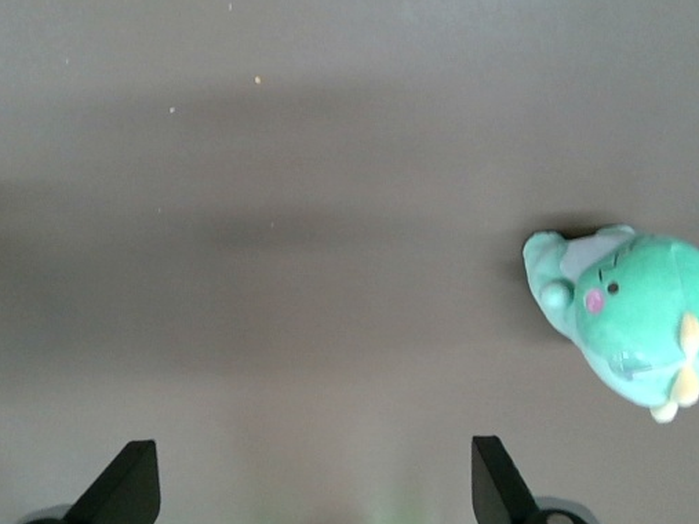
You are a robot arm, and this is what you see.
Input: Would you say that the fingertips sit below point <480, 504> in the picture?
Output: no
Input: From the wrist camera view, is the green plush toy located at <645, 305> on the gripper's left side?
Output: no
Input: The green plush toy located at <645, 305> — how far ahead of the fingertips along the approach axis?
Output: 7.3 in
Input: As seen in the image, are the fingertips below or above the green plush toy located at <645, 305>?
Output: below
